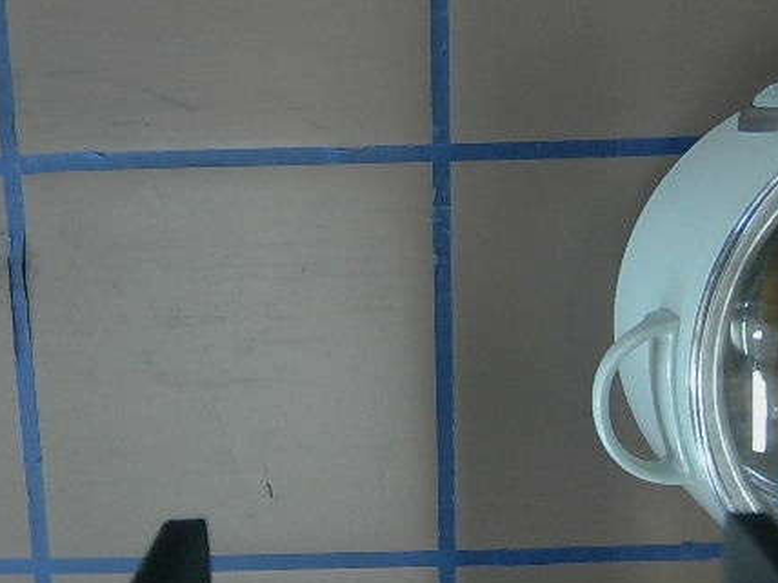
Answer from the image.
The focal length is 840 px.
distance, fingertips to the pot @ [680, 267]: 240mm.
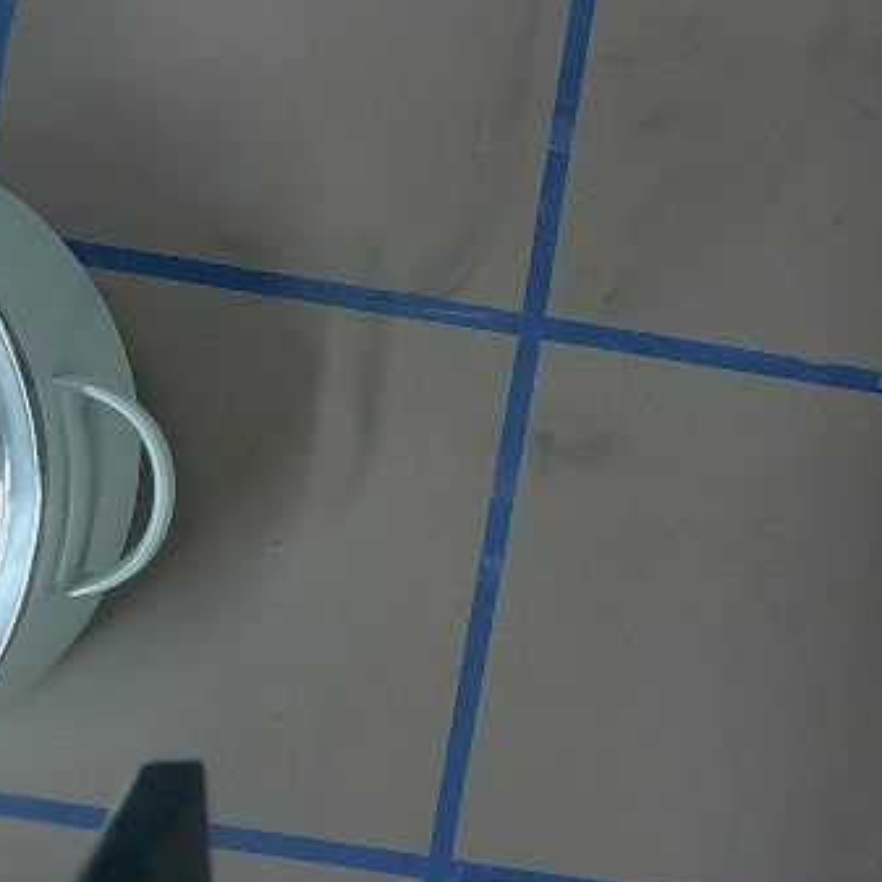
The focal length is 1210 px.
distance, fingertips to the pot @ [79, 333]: 326mm.
